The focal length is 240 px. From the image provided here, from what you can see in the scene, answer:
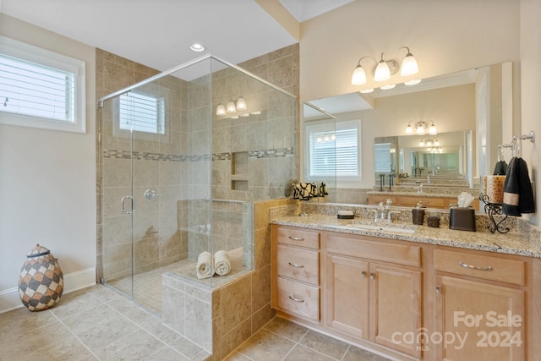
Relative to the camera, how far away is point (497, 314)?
4.23ft

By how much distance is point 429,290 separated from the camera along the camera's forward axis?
4.85 feet

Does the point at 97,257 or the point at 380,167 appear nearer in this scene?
the point at 380,167

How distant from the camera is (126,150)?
9.03ft

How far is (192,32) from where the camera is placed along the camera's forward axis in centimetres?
245

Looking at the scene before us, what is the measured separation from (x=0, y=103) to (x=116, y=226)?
1489 mm

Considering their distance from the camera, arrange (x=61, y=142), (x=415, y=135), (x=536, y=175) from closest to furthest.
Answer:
(x=536, y=175) → (x=415, y=135) → (x=61, y=142)

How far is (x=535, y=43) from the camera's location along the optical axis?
1.41 m

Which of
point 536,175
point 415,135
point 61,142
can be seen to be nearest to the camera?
point 536,175

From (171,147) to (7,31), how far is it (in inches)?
65.1

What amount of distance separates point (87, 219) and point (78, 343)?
1326 mm

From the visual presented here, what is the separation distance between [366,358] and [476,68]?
7.40 feet

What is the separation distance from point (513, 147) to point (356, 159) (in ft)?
3.48

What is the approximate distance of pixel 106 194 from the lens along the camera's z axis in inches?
108

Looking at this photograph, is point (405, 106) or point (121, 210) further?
point (121, 210)

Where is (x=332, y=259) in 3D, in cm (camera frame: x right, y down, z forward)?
(47, 61, 182)

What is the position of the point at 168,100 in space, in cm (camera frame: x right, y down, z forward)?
(-119, -94, 278)

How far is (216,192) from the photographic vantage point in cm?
252

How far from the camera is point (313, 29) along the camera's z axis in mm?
2521

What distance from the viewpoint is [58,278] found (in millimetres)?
2205

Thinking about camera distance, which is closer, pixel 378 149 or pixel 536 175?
pixel 536 175

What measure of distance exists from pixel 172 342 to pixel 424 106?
2.71 m

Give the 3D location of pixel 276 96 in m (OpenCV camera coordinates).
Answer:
(0.07, -0.90, 2.56)
